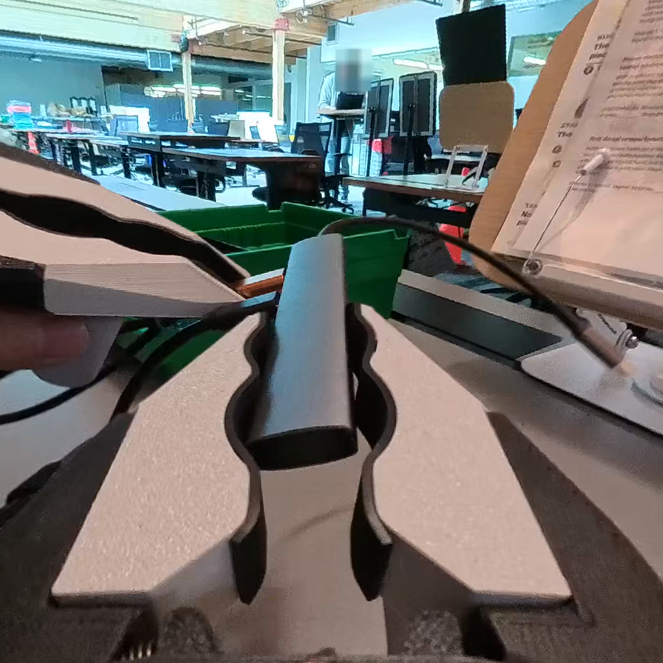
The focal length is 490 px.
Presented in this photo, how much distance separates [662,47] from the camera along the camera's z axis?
0.352 m

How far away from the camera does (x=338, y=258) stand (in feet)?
0.553

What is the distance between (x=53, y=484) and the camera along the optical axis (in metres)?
0.074

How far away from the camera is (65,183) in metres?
0.173

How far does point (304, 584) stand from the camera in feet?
0.700

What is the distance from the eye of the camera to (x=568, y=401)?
392mm

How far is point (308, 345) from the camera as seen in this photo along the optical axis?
11.9 centimetres

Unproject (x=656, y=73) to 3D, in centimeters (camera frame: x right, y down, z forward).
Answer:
(21.7, -17.2, 34.9)

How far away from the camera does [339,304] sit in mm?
139

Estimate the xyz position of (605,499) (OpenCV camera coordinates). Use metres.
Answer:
(0.157, 0.098, 0.283)

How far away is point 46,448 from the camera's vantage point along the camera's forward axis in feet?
0.954
